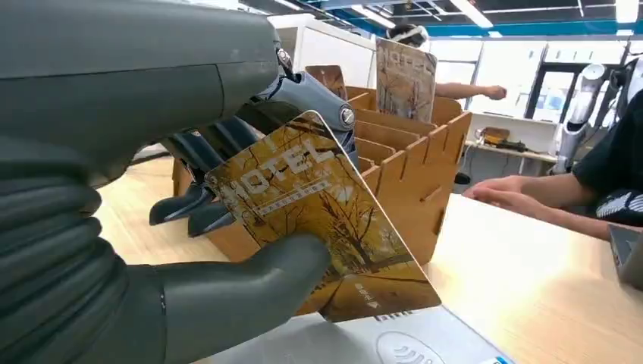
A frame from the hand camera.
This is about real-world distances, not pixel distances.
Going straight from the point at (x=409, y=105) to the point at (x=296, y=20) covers 14.1in.
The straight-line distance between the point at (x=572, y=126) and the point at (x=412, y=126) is 66.4in.
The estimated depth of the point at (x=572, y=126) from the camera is 59.7in.
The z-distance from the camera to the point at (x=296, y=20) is 20.7in.
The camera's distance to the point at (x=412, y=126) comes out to 9.8in.
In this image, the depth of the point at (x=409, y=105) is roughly 9.9in.
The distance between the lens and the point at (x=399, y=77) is 9.7in.
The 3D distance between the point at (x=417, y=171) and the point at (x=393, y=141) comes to 1.5in.
